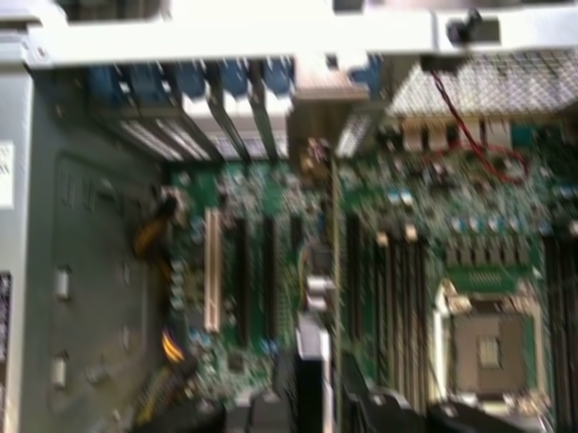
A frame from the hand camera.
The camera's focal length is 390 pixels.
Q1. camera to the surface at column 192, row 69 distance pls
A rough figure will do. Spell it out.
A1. seven inches

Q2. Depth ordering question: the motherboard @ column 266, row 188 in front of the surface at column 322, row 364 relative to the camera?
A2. no

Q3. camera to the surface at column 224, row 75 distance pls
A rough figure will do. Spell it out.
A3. seven inches

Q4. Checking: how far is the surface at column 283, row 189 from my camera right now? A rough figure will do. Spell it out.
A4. twelve inches

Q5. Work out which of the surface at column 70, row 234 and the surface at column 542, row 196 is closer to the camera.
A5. the surface at column 70, row 234

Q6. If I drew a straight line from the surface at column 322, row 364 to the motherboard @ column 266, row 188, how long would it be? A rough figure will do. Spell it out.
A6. eight inches

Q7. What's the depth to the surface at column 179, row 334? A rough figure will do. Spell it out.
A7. eleven inches

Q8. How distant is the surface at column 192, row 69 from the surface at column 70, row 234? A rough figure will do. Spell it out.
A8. four inches

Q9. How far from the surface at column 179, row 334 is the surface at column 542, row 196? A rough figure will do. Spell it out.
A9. eleven inches

